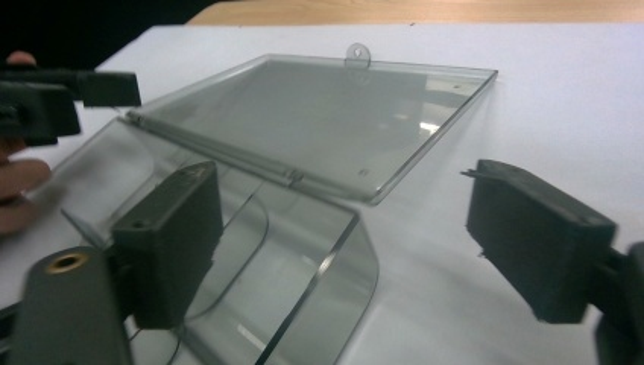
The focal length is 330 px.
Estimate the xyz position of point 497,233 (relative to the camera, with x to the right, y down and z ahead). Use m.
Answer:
(0.043, 0.013, 0.081)

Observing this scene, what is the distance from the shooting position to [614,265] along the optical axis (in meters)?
0.061

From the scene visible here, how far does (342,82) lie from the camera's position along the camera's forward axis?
226 millimetres

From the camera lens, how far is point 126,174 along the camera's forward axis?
0.239 metres

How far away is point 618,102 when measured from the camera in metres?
0.145

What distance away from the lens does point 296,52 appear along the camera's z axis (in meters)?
0.276

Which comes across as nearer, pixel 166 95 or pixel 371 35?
pixel 371 35

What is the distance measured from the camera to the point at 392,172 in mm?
162

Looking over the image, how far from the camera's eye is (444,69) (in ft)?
0.652

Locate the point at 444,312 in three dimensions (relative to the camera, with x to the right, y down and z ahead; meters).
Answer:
(0.043, 0.046, 0.115)

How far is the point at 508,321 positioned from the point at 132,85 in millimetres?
246

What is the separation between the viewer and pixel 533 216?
0.069m

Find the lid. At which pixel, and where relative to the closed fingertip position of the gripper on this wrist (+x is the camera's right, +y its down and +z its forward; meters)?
(334, 120), offset (-0.001, -0.044, 0.091)

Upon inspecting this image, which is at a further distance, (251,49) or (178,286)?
(251,49)

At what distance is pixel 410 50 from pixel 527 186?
175 millimetres

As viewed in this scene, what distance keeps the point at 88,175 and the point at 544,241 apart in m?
0.299

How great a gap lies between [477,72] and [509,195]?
0.453 feet

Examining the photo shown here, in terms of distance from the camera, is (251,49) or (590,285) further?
(251,49)

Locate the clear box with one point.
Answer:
[304,289]
